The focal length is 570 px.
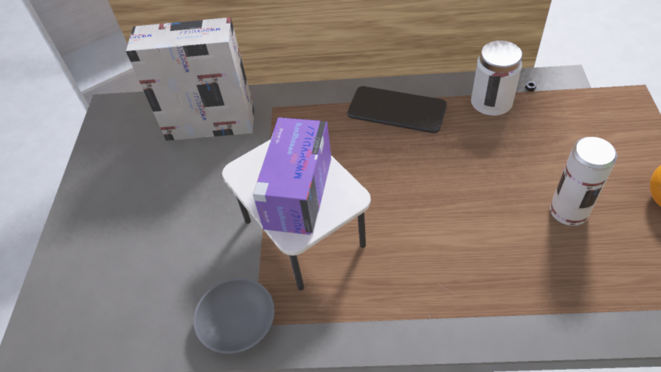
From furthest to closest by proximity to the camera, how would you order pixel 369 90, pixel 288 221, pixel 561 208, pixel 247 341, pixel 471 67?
pixel 471 67 → pixel 369 90 → pixel 561 208 → pixel 247 341 → pixel 288 221

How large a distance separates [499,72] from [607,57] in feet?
5.698

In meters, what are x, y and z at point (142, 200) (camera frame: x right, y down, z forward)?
(-0.296, 0.023, 0.888)

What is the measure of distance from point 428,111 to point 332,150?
0.176 metres

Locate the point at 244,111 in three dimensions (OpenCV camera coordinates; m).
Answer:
(-0.139, -0.120, 0.918)

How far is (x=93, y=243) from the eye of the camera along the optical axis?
84.5 centimetres

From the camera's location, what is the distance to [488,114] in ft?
3.061

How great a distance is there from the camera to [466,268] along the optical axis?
771 millimetres

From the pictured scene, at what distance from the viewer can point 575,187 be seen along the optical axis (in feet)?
2.415

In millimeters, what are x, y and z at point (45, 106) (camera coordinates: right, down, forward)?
(-1212, -337, 2406)

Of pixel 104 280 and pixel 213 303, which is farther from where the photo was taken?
pixel 104 280

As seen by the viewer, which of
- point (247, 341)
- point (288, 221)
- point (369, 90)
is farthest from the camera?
point (369, 90)

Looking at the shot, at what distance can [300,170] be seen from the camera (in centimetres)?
65.5

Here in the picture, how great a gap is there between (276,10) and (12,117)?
171.3 centimetres

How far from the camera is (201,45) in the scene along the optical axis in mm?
812

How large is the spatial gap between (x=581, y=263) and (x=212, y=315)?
50.0 centimetres

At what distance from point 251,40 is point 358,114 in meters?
0.414

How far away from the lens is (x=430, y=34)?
123.3 centimetres

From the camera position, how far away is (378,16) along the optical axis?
119.6 centimetres

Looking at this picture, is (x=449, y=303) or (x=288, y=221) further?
(x=449, y=303)

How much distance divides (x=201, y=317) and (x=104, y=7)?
1.147 meters

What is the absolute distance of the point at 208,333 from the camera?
0.730 m
